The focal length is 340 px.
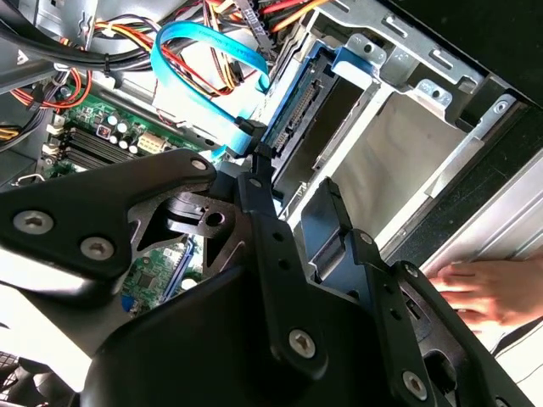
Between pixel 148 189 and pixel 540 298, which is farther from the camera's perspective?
pixel 540 298

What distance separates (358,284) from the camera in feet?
0.328

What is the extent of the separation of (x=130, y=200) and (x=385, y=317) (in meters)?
0.069

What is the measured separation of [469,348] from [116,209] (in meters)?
0.099

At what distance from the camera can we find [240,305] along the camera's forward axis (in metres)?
0.075

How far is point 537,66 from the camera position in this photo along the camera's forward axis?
12.1 centimetres

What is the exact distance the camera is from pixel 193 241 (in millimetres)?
361

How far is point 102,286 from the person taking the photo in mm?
62

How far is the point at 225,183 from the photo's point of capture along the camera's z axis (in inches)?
4.51

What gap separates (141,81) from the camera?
288mm

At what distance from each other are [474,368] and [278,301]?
5.8cm

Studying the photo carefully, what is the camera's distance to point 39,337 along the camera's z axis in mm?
63

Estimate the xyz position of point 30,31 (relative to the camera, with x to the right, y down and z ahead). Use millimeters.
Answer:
(-137, -97, 190)

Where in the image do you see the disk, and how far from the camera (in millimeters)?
(293, 126), 156 millimeters

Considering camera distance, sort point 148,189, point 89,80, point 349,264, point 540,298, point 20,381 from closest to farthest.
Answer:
point 148,189 → point 349,264 → point 89,80 → point 20,381 → point 540,298

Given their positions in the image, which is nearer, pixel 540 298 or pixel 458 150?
pixel 458 150

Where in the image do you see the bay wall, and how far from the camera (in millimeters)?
(400, 144), 230 millimeters

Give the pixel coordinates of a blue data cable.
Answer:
(215, 38)

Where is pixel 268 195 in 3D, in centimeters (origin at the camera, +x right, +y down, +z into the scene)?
(-0.1, -0.2, 11.3)

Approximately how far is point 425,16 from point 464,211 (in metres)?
0.087
